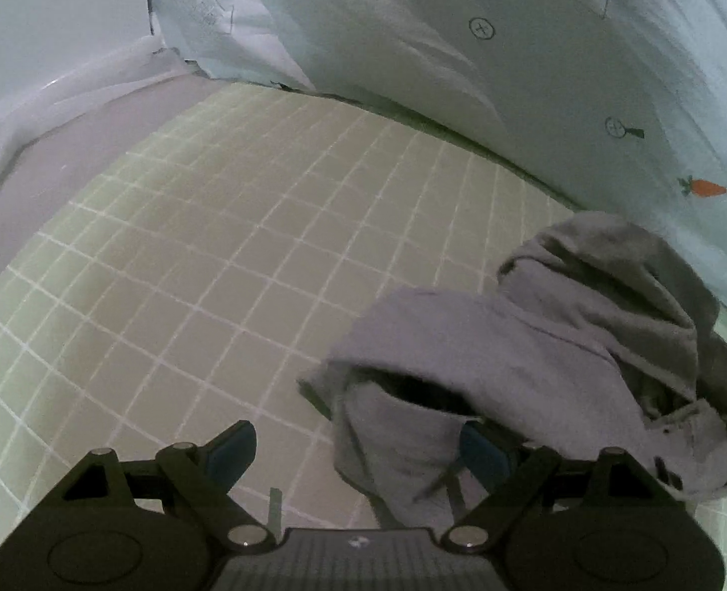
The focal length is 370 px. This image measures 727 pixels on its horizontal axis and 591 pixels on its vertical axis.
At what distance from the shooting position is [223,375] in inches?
8.36

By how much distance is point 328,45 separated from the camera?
39.6 cm

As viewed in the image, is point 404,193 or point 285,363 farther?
point 404,193

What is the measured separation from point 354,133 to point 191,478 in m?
0.405

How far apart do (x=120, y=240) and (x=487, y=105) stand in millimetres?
405

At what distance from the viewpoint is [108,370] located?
19.4 centimetres

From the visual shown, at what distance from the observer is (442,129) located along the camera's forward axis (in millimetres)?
454

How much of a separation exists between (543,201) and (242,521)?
451 mm

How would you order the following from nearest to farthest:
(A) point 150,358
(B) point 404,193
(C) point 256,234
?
(A) point 150,358 < (C) point 256,234 < (B) point 404,193

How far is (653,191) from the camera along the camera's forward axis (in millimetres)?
362

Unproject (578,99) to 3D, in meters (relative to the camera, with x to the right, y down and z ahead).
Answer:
(0.234, -0.222, 0.325)

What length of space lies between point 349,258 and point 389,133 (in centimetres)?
21.8

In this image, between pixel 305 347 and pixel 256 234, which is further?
pixel 256 234

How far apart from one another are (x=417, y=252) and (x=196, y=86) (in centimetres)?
43.0

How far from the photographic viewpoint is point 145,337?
0.696 ft

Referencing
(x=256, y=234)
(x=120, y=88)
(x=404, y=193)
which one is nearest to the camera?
(x=256, y=234)

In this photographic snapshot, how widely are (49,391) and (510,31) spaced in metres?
0.501

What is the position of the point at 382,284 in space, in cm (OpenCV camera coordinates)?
(1.4, -0.8, 27.8)

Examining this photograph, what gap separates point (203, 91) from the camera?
44.5 centimetres

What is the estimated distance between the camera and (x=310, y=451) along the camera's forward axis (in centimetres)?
19.5

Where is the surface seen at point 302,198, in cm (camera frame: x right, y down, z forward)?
(-5.2, -8.5, 31.8)

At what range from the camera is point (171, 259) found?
0.251 metres
